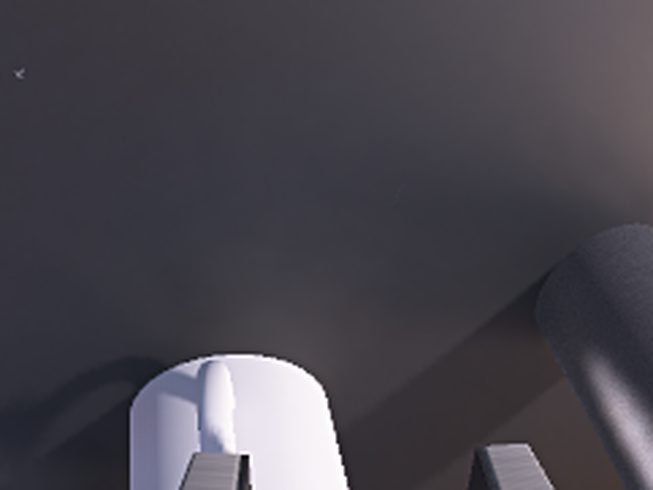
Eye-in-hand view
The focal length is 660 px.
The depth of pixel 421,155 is 20 centimeters.
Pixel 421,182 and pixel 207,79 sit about 8 centimeters from each other.
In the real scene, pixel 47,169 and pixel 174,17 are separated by 6 centimeters, point to point.
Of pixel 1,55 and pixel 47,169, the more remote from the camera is pixel 47,169.
